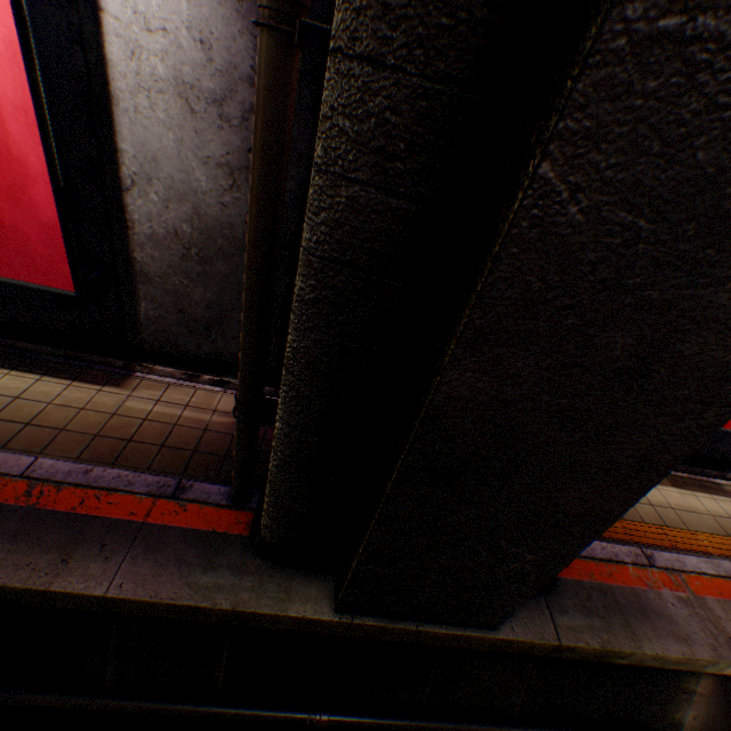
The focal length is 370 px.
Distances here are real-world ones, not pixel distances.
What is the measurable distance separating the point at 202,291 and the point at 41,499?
101 inches

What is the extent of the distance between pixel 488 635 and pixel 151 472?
12.0ft

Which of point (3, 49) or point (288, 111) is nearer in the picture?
point (288, 111)

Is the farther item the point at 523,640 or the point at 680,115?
the point at 523,640

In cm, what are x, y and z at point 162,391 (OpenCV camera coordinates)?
(-263, 33, 474)

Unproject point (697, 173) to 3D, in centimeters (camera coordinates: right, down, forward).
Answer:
(111, -64, 122)

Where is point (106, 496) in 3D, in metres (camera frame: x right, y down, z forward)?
(-2.49, 1.26, 3.51)

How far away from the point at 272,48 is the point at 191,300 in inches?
130

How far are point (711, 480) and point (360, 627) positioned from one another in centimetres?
645

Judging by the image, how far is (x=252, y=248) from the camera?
7.39 feet

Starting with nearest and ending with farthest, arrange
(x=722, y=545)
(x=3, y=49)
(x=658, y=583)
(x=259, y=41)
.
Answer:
1. (x=259, y=41)
2. (x=3, y=49)
3. (x=658, y=583)
4. (x=722, y=545)

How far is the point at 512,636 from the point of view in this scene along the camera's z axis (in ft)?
11.1

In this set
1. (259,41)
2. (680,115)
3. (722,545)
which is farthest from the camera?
(722,545)

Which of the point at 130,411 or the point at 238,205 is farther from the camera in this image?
the point at 130,411

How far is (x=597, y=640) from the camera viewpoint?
139 inches

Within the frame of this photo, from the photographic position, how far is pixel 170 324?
15.2 feet

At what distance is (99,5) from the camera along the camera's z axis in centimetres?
296

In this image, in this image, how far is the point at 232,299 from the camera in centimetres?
445

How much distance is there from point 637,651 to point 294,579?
135 inches

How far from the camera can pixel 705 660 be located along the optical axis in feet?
12.1

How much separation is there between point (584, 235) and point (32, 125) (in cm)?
399

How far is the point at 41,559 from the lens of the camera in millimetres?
2986

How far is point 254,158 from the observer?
6.54 feet
